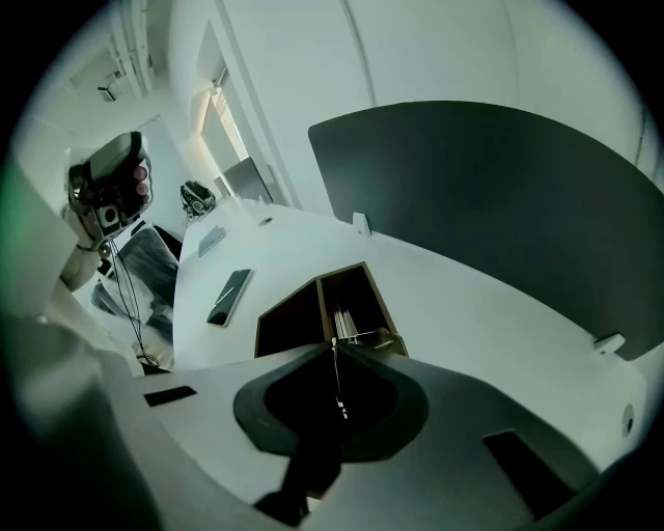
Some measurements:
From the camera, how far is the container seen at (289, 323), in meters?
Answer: 0.205
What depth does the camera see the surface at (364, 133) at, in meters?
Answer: 0.203
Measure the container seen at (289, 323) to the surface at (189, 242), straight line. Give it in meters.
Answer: 1.130
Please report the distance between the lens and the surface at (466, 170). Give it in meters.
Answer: 0.145
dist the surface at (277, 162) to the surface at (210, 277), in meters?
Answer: 0.524
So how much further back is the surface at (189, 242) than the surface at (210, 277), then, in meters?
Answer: 0.379
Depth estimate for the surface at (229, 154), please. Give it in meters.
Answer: 1.156
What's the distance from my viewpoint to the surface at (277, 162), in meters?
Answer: 0.570
